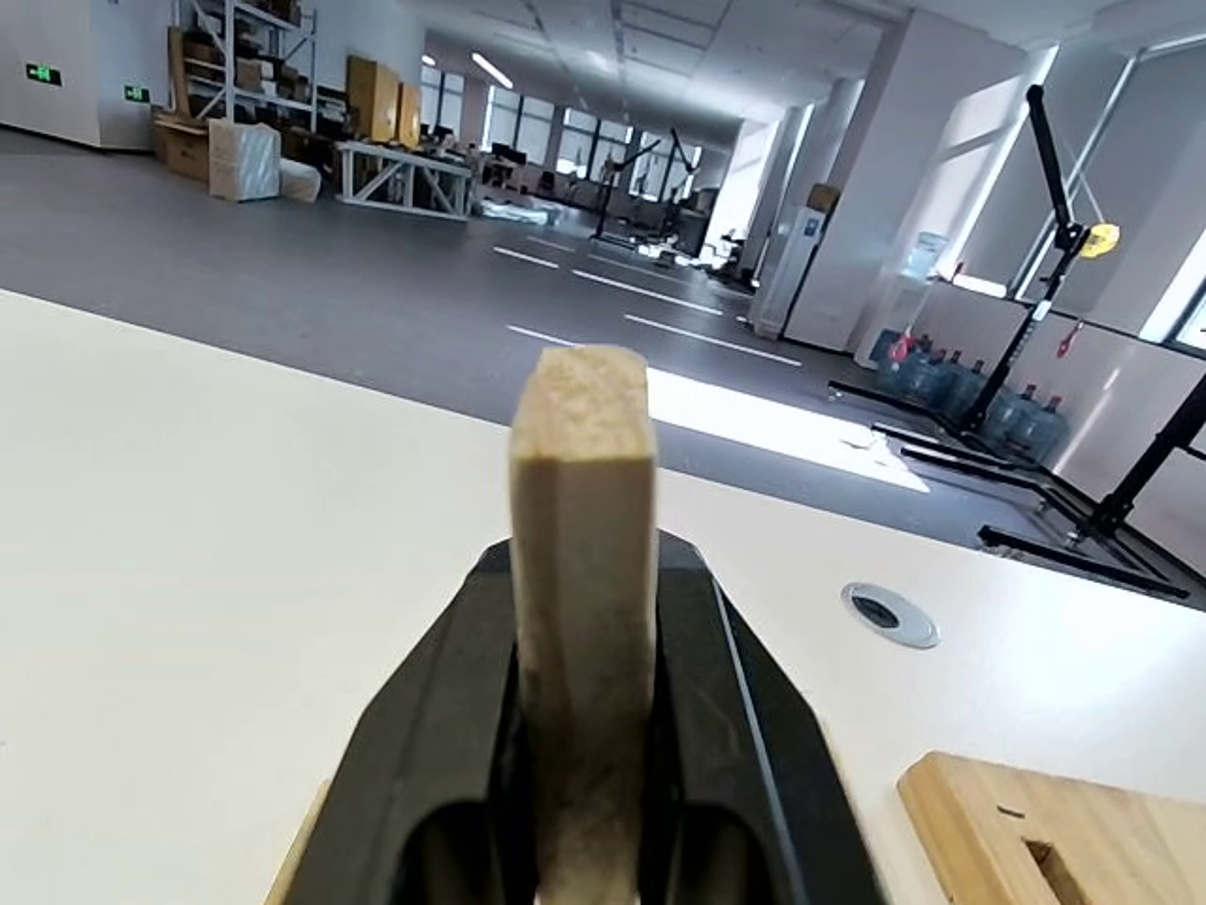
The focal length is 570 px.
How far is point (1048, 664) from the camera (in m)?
0.36
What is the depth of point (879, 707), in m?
0.28
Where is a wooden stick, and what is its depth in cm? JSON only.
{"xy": [583, 564], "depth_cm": 5.6}
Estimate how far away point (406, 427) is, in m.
0.42
